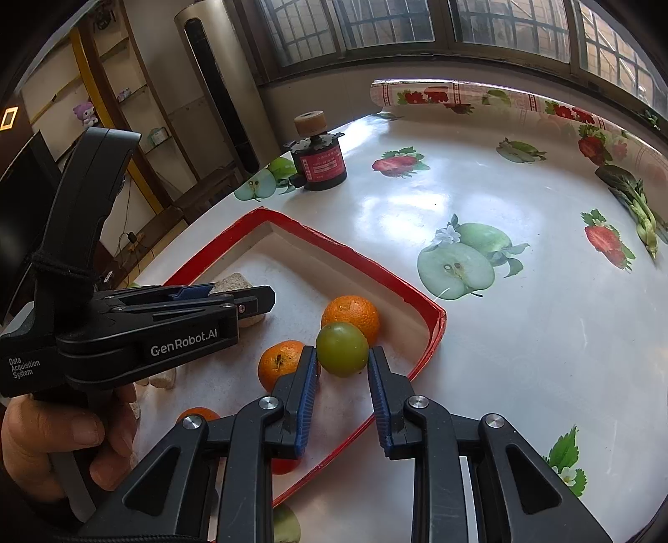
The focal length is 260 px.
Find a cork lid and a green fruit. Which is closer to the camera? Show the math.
Cork lid: at (312, 123), depth ~ 23.0 cm
Green fruit: at (342, 347), depth ~ 11.2 cm
Compare the depths: 11.2 < 23.0
Closer to the camera: green fruit
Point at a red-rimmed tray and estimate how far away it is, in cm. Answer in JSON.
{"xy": [309, 268], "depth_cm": 20.8}
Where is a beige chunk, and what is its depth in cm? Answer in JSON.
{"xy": [235, 281], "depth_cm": 17.6}
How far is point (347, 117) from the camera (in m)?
1.342
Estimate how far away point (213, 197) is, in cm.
136.3
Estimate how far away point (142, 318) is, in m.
0.073
